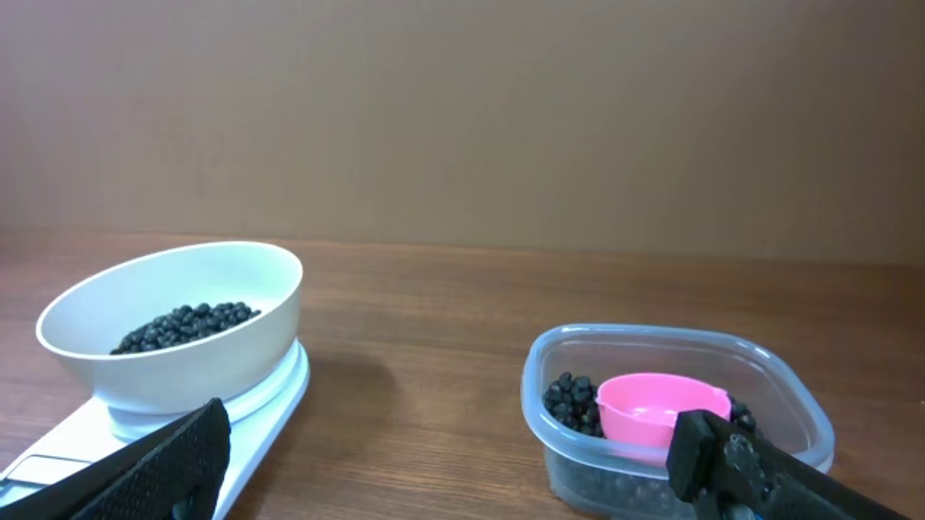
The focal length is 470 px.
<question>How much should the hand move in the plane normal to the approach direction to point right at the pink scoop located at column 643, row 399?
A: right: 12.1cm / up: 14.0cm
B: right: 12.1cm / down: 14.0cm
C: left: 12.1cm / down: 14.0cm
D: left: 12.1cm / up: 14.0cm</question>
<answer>B</answer>
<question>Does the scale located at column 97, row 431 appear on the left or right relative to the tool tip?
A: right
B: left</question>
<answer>B</answer>
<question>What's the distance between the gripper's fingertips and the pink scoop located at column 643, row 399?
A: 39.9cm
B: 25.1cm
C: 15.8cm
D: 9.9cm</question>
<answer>B</answer>
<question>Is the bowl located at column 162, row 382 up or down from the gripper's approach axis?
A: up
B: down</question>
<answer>B</answer>
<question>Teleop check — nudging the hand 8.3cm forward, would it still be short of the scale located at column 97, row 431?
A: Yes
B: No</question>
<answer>A</answer>
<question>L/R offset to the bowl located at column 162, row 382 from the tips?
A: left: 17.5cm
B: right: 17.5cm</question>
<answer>A</answer>
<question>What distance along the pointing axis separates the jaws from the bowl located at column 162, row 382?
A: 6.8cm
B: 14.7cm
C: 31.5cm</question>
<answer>B</answer>
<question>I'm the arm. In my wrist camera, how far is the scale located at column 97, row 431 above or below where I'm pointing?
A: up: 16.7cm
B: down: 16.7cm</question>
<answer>B</answer>
